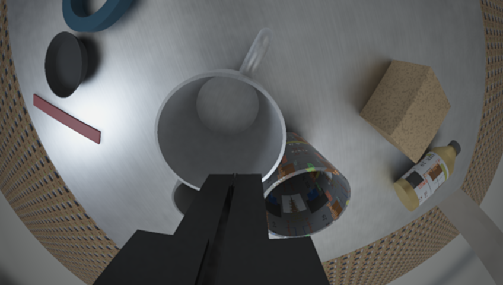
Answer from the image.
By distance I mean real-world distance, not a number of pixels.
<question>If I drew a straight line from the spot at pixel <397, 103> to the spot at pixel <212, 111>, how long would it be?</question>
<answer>Approximately 0.207 m</answer>
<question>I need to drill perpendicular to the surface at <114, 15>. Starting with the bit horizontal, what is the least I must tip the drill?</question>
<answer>Approximately 0 degrees</answer>
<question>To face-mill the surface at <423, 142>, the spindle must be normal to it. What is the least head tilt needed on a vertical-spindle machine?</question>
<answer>Approximately 0 degrees</answer>
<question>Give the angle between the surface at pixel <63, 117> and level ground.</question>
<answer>Approximately 0 degrees</answer>
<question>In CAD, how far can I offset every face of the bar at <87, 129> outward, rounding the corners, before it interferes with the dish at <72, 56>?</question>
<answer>Approximately 0.037 m</answer>
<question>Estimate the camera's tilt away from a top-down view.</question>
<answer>Approximately 26 degrees</answer>
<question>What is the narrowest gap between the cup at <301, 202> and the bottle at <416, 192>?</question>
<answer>Approximately 0.173 m</answer>
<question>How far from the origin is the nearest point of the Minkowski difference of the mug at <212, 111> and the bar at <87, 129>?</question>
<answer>Approximately 0.146 m</answer>
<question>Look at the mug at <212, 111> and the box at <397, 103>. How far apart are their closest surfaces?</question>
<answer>Approximately 0.122 m</answer>
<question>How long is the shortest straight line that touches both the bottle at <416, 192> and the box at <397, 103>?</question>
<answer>Approximately 0.081 m</answer>
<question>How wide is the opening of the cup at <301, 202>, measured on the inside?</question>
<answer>Approximately 0.081 m</answer>
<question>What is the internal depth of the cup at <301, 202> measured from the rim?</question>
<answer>Approximately 0.093 m</answer>
